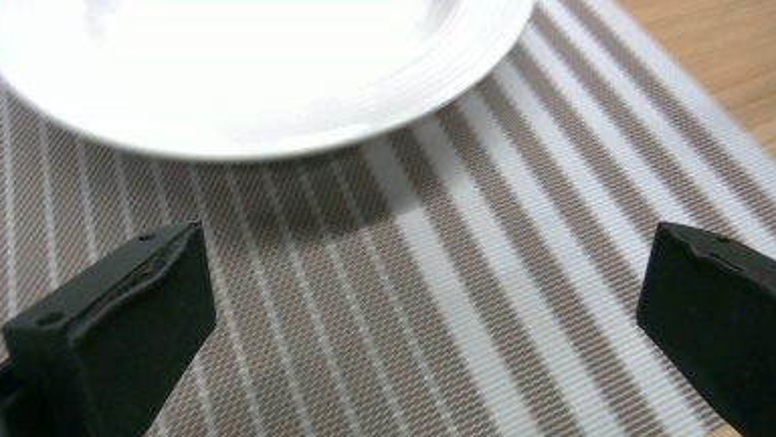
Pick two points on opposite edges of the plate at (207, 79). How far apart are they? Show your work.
Actual span ≈ 14.7 cm
Edges: (7, 80), (475, 80)
Span in the image = 475 - 7 = 468 px
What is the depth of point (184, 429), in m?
0.125
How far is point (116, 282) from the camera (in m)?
0.065
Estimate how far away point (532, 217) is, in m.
0.159
